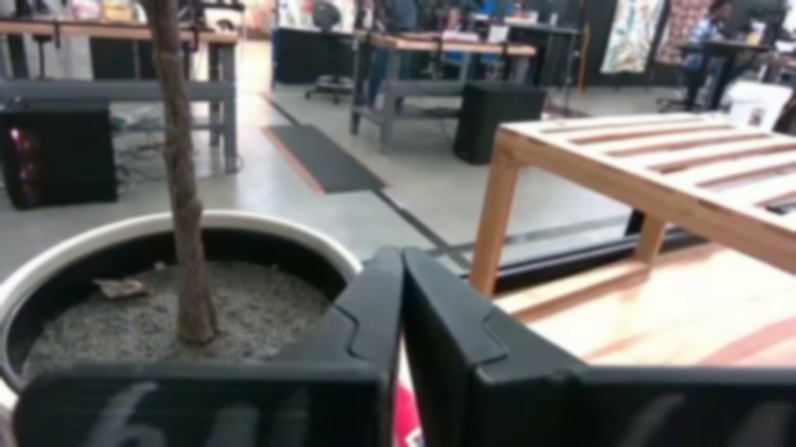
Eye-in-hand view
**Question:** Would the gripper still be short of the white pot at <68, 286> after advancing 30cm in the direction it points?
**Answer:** no

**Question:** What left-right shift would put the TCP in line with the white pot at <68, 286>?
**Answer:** Close to 17.8cm left.

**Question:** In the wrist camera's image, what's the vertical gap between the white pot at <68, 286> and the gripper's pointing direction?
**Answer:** 8.9cm down in the wrist view.

